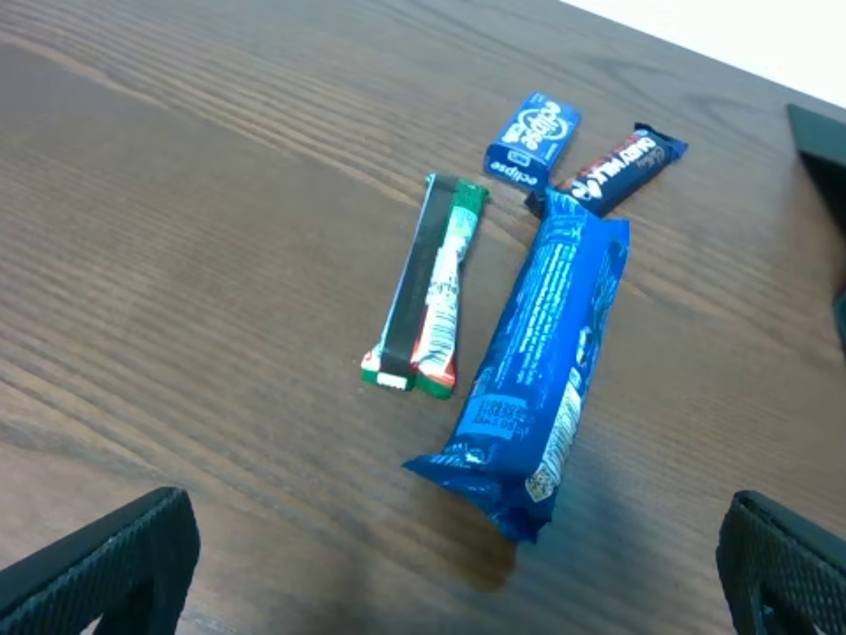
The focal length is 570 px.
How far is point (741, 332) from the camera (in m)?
0.311
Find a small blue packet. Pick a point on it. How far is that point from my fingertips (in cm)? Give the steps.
Where the fingertips would meet: pixel (448, 521), depth: about 9.5 cm
Small blue packet: pixel (526, 149), depth: about 33.6 cm
Ahead = object depth - fingertip depth = 33.6 - 9.5 = 24.1 cm
Right of the fingertips: about 4.3 cm
Down from the fingertips: about -13.3 cm
Straight-line distance = sqrt(ahead^2 + right^2 + down^2) = sqrt(24.1^2 + 4.3^2 + (-13.3)^2) = 27.9 cm
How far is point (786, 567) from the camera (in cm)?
7.7
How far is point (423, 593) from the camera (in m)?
0.197
